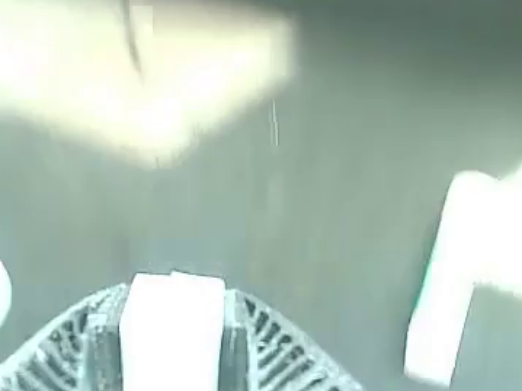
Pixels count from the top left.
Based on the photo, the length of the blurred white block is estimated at 4.1 inches.
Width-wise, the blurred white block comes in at 0.9 inches.
